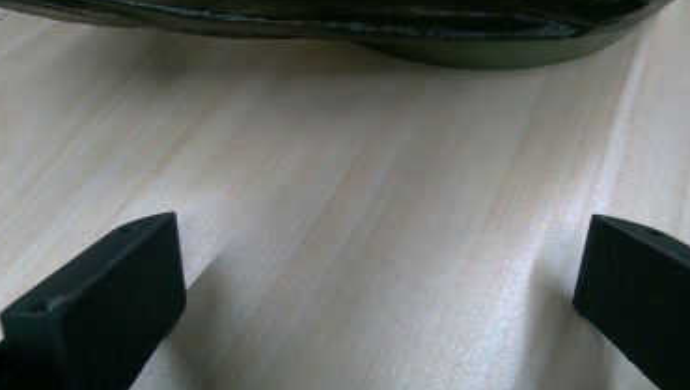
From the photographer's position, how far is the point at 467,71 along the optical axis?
5.25 inches

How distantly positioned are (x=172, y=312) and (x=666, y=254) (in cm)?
9.1

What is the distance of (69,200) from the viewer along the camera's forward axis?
0.357 ft

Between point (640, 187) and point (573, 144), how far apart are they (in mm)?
21

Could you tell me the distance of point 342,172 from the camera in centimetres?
11.5

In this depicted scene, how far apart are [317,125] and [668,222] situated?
0.101 metres

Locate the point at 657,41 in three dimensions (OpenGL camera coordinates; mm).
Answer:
(109, 53, -141)

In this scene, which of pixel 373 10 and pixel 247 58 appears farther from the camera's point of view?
pixel 247 58

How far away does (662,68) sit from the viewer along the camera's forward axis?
0.445 feet

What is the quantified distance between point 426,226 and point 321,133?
4.1 cm

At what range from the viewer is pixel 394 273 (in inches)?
4.00

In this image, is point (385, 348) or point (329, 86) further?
point (329, 86)

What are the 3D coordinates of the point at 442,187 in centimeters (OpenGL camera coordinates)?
(2.7, 0.2, -11.3)

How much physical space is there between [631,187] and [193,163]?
12.5 centimetres

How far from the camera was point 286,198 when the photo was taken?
0.363ft

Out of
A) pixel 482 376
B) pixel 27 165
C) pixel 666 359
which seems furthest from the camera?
pixel 27 165

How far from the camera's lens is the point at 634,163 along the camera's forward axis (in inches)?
4.66

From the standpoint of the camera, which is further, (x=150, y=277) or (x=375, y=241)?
(x=375, y=241)

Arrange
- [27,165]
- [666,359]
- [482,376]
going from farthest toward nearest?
1. [27,165]
2. [482,376]
3. [666,359]

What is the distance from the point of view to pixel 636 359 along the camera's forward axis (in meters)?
0.073

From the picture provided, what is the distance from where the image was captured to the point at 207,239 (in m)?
0.105

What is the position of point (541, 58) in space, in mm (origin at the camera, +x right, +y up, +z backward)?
(64, 44, -131)

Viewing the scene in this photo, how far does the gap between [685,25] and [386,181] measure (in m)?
0.127
